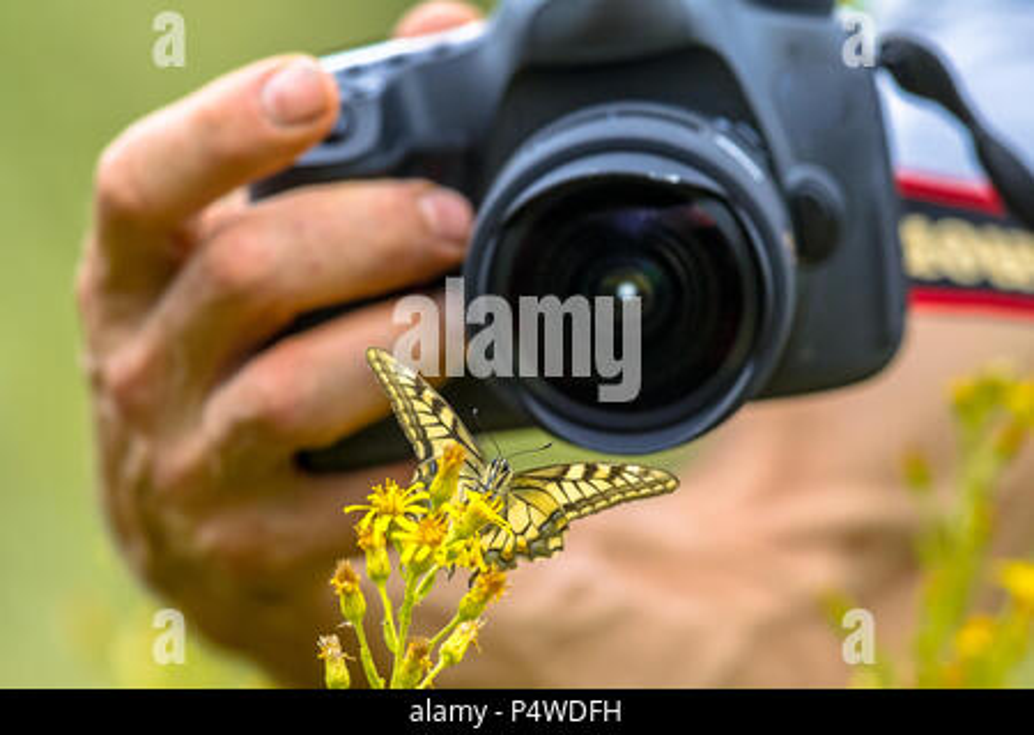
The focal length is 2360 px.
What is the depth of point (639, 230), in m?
0.58
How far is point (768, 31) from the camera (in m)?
0.70
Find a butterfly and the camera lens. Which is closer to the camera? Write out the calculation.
Butterfly: pixel (497, 476), depth ≈ 42.3 cm
Camera lens: pixel (635, 269), depth ≈ 58.5 cm
Compare the depths: 42.3 < 58.5
Answer: butterfly
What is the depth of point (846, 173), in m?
0.70
